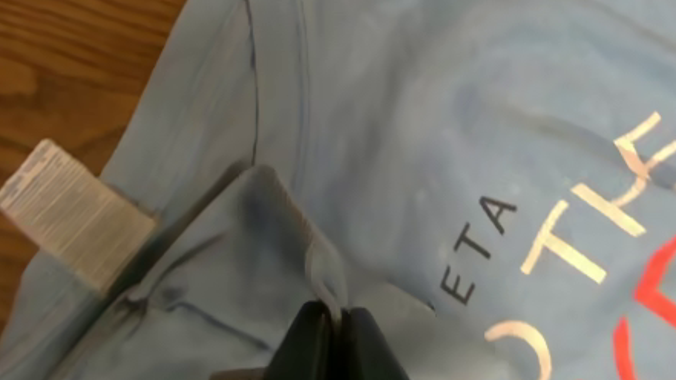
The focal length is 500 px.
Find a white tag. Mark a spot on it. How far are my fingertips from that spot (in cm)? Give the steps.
Where the fingertips would meet: at (334, 329), depth ≈ 9.5 cm
White tag: at (66, 210), depth ≈ 16.0 cm
Ahead = object depth - fingertip depth = 16.0 - 9.5 = 6.5 cm
Right of the fingertips ≈ -8.7 cm
Down from the fingertips ≈ -1.5 cm
Total distance = sqrt(ahead^2 + right^2 + down^2) = sqrt(6.5^2 + (-8.7)^2 + (-1.5)^2) = 11.0 cm
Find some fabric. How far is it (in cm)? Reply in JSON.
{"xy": [506, 57], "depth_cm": 17.6}
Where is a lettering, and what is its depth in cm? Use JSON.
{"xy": [512, 328], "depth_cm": 17.9}
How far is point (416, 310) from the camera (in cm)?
17.3
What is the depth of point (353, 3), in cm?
16.9
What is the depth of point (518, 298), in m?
0.179
